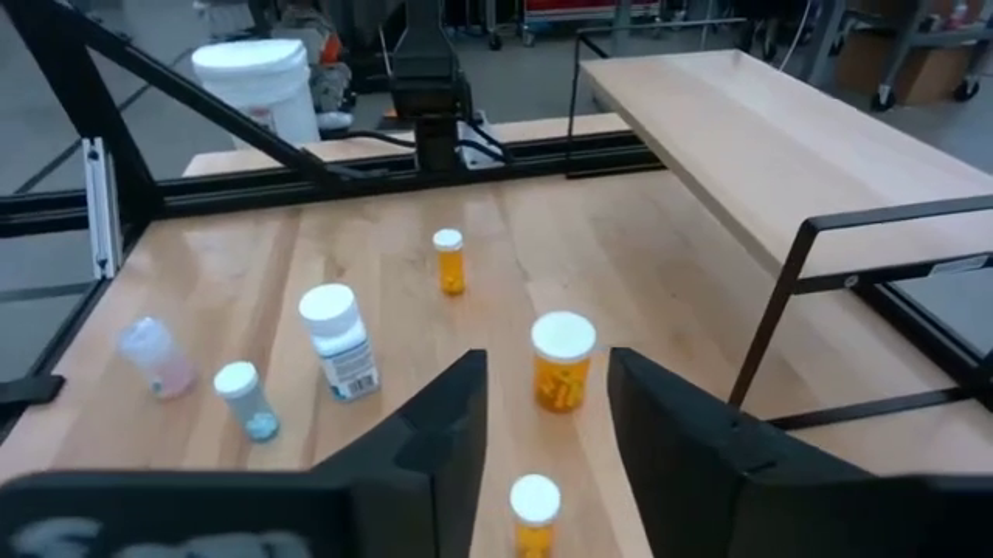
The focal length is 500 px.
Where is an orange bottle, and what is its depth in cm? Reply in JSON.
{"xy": [562, 360], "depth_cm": 33.5}
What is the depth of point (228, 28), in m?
2.318
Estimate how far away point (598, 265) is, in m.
0.512
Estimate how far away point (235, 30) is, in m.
2.328
